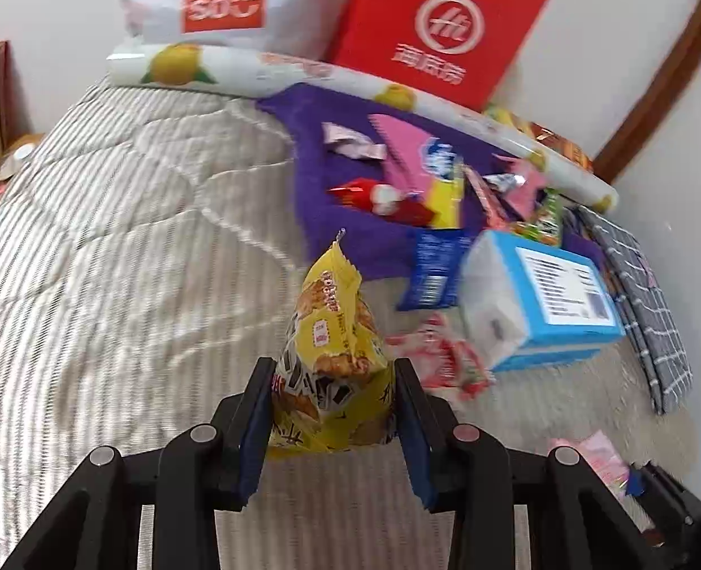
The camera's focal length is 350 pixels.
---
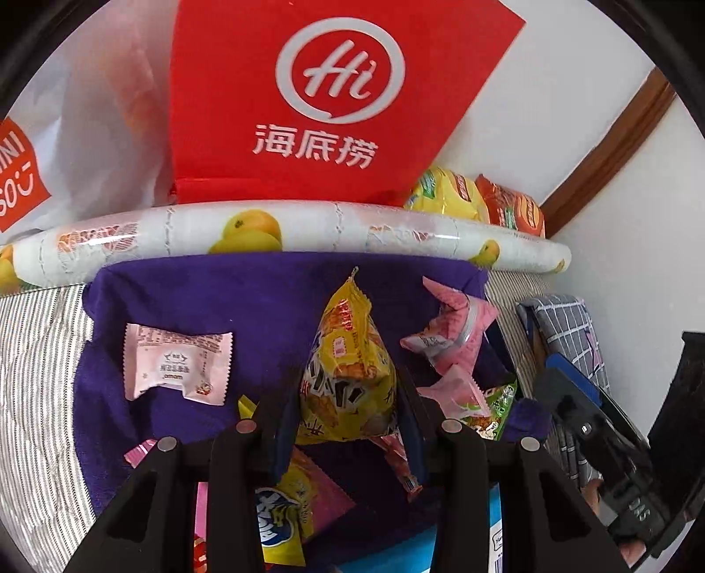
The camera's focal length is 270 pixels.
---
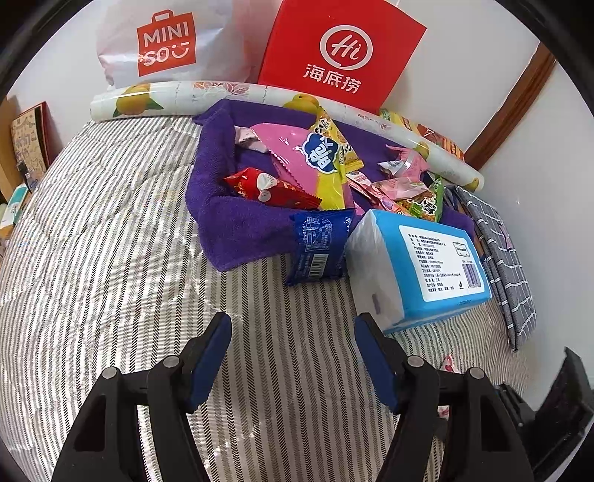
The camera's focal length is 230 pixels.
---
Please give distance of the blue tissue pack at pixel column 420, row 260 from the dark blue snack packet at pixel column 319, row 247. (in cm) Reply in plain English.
About 7.7 cm apart.
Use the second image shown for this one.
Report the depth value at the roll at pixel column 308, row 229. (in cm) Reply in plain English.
18.4 cm or so.
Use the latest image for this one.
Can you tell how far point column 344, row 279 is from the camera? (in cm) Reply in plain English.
Point column 344, row 279 sits about 19.5 cm away.
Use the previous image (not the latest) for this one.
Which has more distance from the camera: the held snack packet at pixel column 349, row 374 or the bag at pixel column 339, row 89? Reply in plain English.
The bag is further.
